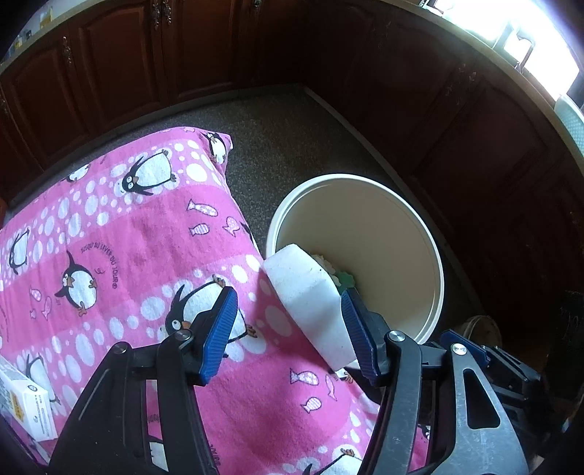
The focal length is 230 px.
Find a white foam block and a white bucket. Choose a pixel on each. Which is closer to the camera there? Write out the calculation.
White foam block: at (306, 292), depth ≈ 14.3 cm
White bucket: at (436, 263), depth ≈ 29.8 cm
Depths: 14.3 < 29.8
Closer: white foam block
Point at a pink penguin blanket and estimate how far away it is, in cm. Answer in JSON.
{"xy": [127, 238], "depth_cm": 14.1}
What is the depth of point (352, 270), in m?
0.493
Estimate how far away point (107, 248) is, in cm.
13.3
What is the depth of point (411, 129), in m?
0.769
